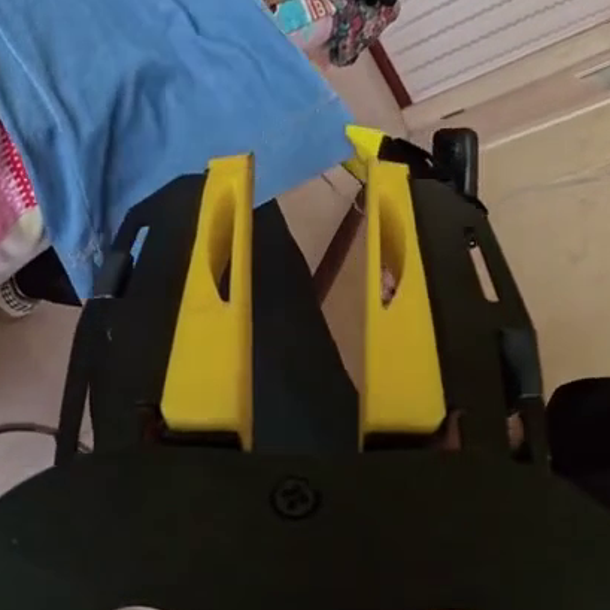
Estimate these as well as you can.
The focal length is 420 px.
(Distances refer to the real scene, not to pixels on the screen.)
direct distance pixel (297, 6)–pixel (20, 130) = 43.8 cm
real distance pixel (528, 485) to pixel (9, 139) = 28.4 cm
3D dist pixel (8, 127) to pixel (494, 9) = 217.7 cm
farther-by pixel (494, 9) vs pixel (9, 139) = 135.3 cm
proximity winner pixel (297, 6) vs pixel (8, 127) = pixel (8, 127)
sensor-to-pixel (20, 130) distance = 20.2 cm
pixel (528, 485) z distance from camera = 5.6 cm
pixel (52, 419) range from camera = 69.3 cm
